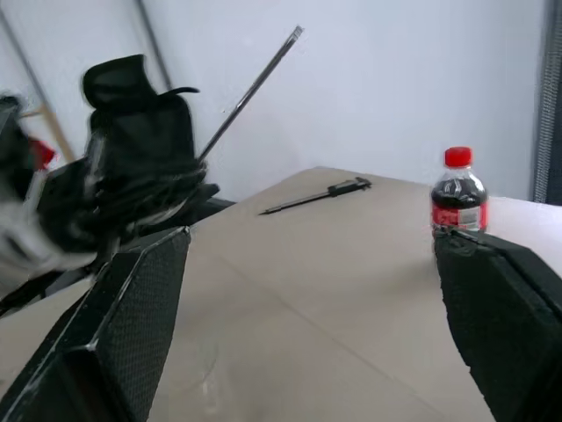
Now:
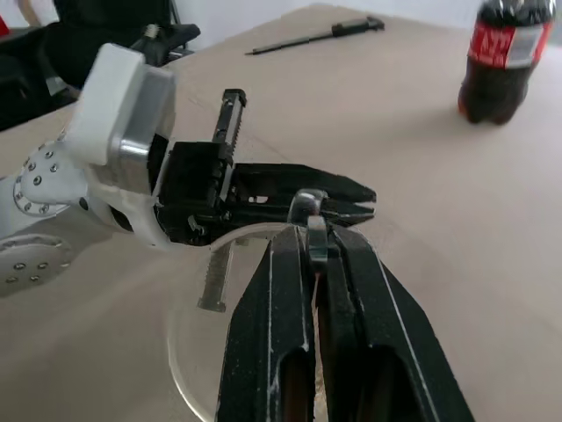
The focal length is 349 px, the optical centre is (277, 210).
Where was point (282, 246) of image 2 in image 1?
on the gripper
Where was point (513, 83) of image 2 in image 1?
hidden
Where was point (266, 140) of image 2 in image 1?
[277, 299]
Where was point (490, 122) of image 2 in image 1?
hidden
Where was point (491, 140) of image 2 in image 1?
hidden
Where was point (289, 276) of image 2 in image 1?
on the gripper
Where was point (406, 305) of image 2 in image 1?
on the gripper
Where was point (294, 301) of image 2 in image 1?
on the gripper
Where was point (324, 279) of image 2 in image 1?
on the gripper
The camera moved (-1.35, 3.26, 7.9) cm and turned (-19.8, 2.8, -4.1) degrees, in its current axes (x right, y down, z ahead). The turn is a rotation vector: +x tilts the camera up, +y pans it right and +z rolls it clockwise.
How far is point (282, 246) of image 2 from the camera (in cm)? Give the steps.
In image 1: it moves with the camera, so can't triangulate
Depth by eye ~ 8.0 cm
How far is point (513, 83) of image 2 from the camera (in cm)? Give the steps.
In image 1: hidden, so can't triangulate
Depth by eye ~ 30.0 cm
